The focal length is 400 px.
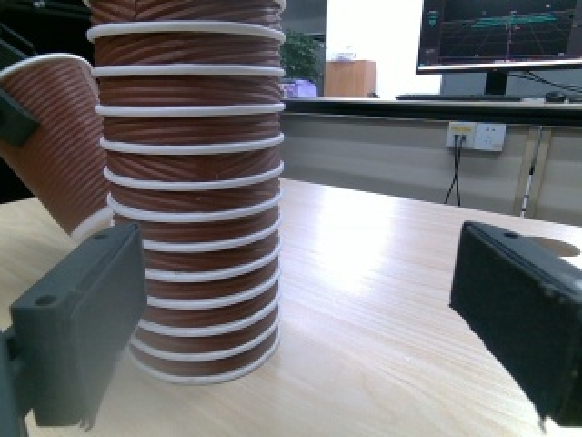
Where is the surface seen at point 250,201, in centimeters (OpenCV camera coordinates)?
(-1.8, -0.8, 17.3)

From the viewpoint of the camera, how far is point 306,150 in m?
1.711

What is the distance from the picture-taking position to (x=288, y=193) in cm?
54.2

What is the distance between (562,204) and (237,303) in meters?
1.362

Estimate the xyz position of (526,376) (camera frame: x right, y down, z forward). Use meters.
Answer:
(0.046, 0.031, 0.079)

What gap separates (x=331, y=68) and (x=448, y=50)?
111.47 inches

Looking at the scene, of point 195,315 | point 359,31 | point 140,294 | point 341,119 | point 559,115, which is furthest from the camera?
point 359,31

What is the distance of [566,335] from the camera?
6.9 cm

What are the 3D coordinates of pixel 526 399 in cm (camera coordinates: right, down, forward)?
(10.8, 8.3, 18.8)

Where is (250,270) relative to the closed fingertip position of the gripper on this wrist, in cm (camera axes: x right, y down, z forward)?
(-2.0, 1.7, 6.8)

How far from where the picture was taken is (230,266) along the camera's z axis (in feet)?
0.574

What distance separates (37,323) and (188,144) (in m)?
0.106

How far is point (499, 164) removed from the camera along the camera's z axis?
1319 mm

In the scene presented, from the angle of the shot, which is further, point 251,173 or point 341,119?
point 341,119

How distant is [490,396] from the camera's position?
0.190m

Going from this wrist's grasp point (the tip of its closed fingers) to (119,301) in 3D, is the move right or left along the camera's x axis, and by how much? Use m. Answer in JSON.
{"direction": "left", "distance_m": 0.037}

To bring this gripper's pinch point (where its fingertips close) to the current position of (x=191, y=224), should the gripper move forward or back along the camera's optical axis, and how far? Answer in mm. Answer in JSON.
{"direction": "forward", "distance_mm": 52}

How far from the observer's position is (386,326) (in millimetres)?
242

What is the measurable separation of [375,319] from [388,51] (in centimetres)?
435.1

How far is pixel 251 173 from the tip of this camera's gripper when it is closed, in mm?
66

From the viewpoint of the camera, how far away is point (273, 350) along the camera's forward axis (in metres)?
0.214

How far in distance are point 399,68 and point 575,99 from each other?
300.1 centimetres

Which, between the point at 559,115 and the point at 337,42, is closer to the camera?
the point at 559,115

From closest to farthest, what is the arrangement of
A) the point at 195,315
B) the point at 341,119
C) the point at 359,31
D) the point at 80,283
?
the point at 80,283
the point at 195,315
the point at 341,119
the point at 359,31

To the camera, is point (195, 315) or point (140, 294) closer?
point (140, 294)

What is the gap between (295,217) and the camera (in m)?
0.445

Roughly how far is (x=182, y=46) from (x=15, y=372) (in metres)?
0.122
